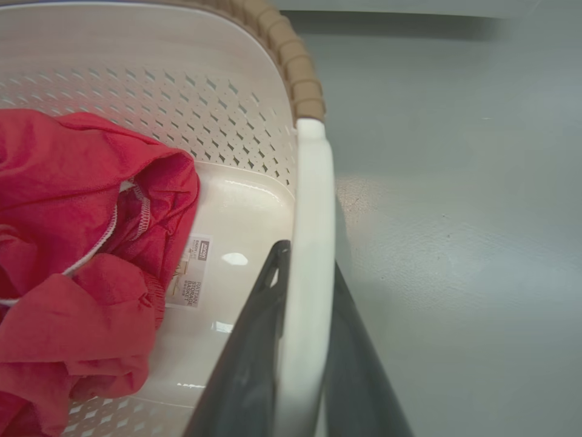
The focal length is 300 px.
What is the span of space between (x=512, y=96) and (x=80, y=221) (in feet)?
1.093

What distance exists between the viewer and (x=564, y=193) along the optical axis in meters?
0.221

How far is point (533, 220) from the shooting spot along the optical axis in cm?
22.2

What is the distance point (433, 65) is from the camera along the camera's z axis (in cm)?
26.6

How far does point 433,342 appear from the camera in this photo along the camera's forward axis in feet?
0.620

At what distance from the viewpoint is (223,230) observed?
0.771 ft

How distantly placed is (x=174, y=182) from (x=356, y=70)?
193mm

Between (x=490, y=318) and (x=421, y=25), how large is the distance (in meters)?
0.262

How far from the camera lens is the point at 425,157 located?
9.89 inches

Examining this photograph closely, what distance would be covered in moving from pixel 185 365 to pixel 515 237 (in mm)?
267

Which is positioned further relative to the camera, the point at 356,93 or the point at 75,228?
the point at 356,93

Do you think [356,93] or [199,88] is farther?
[356,93]

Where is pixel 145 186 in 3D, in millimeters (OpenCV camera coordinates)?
(-102, -22, 218)

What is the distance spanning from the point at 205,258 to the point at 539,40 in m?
0.335

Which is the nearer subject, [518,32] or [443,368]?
[443,368]

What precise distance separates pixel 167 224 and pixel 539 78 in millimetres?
327

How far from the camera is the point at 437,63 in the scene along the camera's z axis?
0.266 meters

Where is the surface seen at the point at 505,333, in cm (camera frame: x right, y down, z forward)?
(14.8, 7.9, 18.7)

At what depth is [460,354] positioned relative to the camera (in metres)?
0.186

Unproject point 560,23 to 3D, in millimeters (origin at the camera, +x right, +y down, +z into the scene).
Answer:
(231, -169, 240)

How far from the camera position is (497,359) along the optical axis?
182mm
